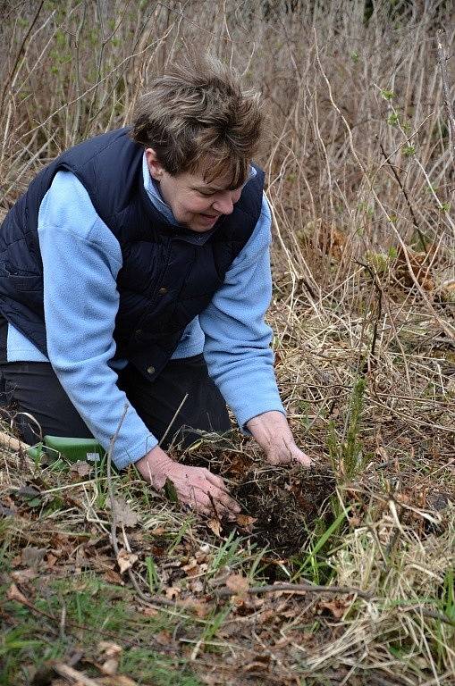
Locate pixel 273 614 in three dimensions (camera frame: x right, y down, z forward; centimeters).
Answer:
(12, 70, 211)

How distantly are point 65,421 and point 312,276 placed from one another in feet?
5.90

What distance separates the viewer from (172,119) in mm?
2316

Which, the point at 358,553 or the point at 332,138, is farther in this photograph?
the point at 332,138

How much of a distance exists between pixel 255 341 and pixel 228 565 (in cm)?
91

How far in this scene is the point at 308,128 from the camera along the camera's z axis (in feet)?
15.9

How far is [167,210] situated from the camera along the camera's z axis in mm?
2539

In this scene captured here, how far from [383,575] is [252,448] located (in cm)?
85

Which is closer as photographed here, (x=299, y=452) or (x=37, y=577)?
(x=37, y=577)

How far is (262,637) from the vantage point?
2.05 meters

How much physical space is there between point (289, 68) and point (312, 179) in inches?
29.8

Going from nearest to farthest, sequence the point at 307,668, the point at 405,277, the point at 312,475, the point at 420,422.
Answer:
the point at 307,668
the point at 312,475
the point at 420,422
the point at 405,277

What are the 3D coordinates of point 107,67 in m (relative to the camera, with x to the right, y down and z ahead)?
(-0.68, -1.55, 4.64)

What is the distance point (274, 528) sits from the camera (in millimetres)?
2480

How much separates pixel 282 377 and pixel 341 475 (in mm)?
1309

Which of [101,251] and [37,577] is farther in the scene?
[101,251]

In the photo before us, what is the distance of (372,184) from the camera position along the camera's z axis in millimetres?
3697

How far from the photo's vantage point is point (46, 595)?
200 cm

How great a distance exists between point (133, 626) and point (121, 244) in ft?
3.80

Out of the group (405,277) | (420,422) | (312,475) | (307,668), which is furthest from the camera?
(405,277)

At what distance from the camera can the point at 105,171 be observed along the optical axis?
2.50 meters

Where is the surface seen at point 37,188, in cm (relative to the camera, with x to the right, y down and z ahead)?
(-62, -50, 268)

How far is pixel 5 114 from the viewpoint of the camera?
14.8 feet
